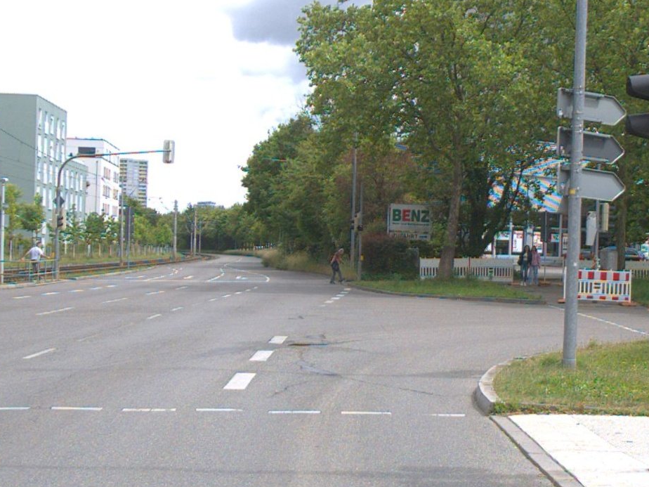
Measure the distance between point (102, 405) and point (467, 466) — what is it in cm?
432

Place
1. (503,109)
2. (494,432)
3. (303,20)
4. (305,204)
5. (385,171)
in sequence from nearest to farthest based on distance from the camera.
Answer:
1. (494,432)
2. (503,109)
3. (303,20)
4. (385,171)
5. (305,204)

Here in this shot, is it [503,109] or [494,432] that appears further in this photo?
[503,109]

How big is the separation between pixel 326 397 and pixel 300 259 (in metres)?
66.2

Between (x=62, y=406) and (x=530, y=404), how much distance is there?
4.54m

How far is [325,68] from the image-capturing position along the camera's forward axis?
135 ft

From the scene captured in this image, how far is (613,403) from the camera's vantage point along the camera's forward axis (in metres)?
11.0

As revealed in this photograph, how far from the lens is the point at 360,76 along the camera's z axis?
41.4 meters

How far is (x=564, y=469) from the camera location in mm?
8034

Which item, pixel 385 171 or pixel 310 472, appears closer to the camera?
pixel 310 472

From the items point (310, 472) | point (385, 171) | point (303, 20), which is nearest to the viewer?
point (310, 472)

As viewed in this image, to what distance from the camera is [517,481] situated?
779 centimetres

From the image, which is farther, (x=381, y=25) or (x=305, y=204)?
(x=305, y=204)

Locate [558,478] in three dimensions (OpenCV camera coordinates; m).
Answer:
(1.63, 1.56, 7.85)

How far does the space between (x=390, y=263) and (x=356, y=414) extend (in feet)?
146

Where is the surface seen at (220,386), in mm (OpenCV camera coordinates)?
(-1156, 1530, 12720)

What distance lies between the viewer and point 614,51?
4298cm

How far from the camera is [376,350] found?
1747 cm

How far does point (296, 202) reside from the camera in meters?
70.8

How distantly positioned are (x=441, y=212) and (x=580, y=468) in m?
46.0

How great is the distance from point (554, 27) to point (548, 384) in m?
33.7

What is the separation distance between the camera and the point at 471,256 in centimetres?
4921

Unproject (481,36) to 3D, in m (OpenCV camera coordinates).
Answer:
(6.26, -7.87, 45.18)
